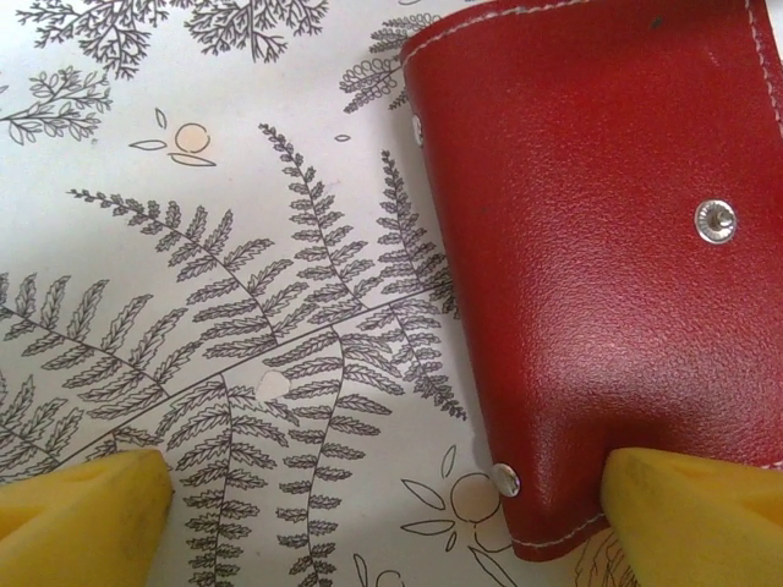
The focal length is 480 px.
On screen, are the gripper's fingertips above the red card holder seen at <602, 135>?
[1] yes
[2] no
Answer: 2
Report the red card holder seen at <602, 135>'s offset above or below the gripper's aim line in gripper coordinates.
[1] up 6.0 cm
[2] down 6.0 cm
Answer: 1
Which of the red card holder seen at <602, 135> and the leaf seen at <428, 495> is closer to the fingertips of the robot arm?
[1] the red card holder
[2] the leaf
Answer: 2
